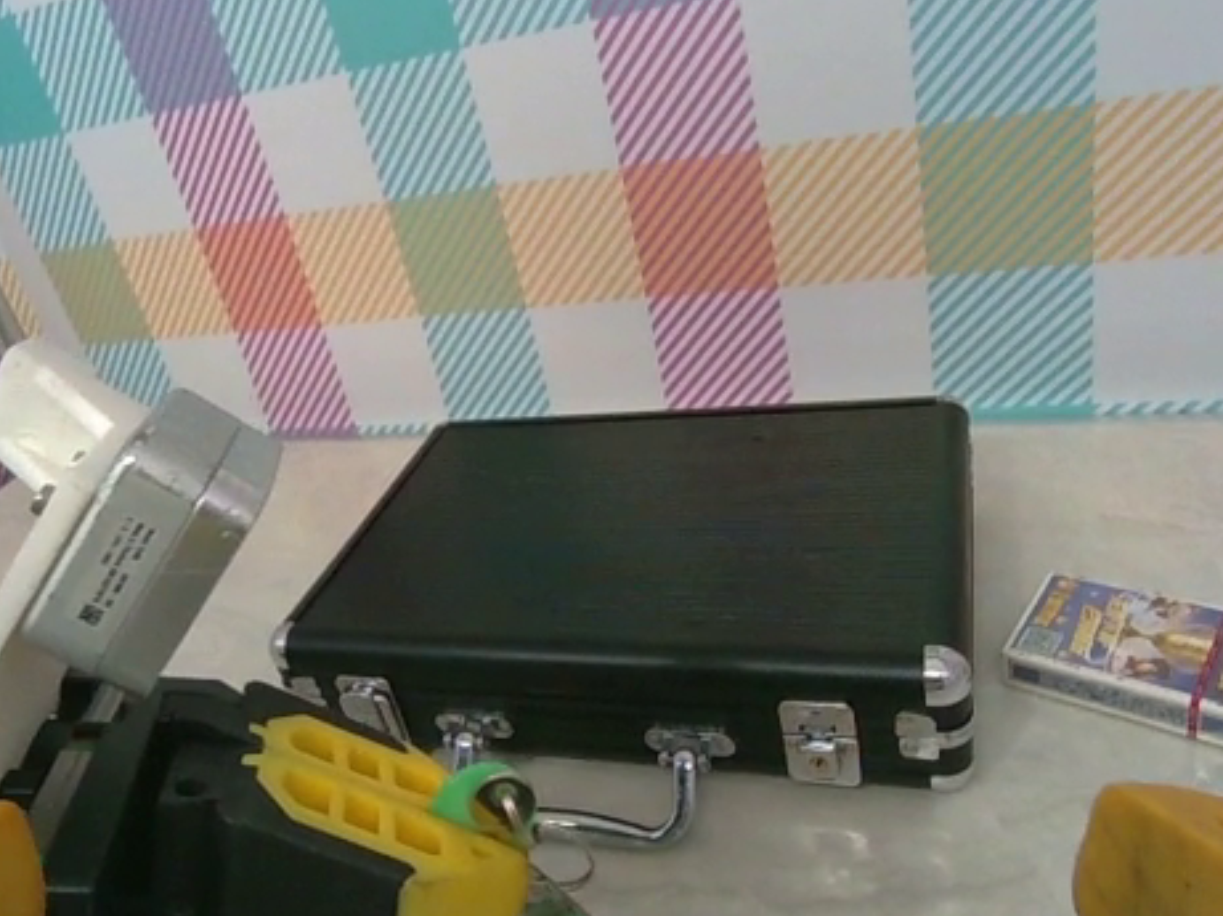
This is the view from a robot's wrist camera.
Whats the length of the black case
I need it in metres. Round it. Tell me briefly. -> Roughly 0.29 m at its longest.
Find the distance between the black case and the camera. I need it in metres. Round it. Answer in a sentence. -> Its depth is about 0.43 m.
